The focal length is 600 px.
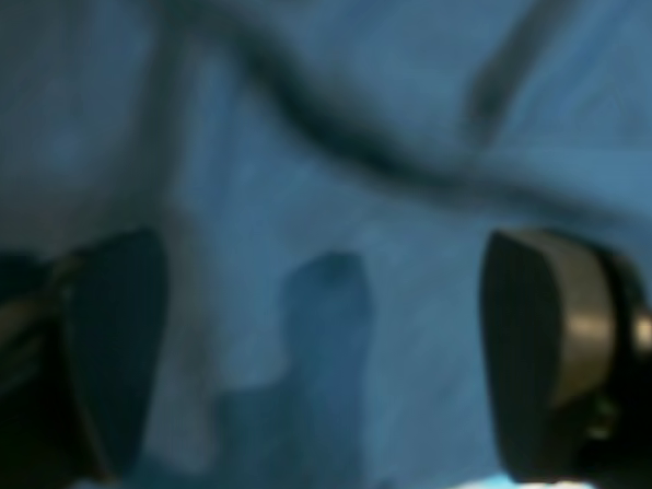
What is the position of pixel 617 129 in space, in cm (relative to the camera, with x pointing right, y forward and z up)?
(11.1, 22.9, 4.3)

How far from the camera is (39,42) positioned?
15.5cm

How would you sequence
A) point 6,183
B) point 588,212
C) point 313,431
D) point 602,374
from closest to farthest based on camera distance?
point 602,374
point 6,183
point 313,431
point 588,212

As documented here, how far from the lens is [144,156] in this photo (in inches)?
6.46

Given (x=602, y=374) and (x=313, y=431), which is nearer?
(x=602, y=374)

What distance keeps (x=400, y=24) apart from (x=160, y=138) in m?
0.083

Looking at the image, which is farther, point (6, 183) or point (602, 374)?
point (6, 183)

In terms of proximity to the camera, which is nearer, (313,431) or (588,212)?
(313,431)

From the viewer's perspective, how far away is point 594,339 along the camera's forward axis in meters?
0.076

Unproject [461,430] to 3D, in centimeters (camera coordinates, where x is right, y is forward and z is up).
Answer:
(4.7, 20.2, -6.5)

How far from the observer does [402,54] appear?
19.3cm

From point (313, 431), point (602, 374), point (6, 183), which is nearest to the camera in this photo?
point (602, 374)

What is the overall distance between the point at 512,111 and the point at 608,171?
0.049m

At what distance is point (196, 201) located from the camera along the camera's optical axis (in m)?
0.169

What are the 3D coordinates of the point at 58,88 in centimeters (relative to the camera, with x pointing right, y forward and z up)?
(-6.7, 15.6, 3.9)

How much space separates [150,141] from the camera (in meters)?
0.165

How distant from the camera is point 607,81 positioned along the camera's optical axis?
0.227m

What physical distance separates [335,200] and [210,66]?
0.169ft

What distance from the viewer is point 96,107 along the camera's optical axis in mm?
160

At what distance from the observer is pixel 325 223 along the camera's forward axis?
18.4 cm

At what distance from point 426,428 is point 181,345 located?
0.087m

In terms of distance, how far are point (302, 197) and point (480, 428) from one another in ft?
0.340

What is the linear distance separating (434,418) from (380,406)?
0.022 m
